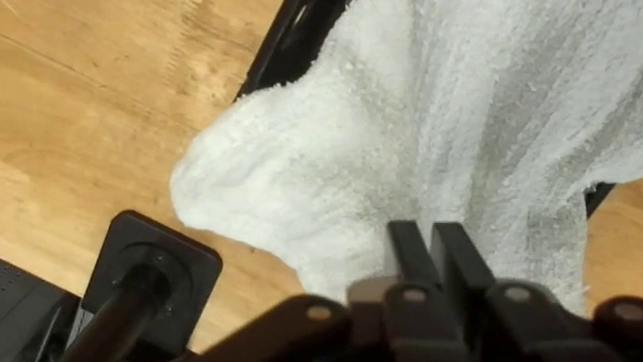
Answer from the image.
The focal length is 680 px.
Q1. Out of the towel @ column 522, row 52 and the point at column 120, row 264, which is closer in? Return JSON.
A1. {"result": "towel @ column 522, row 52"}

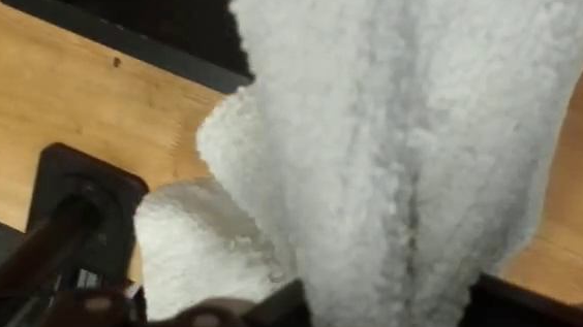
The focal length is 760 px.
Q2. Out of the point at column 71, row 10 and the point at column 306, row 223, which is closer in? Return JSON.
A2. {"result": "point at column 306, row 223"}

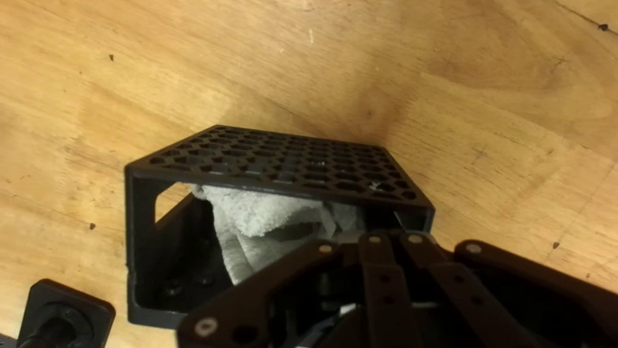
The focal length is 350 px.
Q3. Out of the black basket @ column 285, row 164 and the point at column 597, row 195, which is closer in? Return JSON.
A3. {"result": "black basket @ column 285, row 164"}

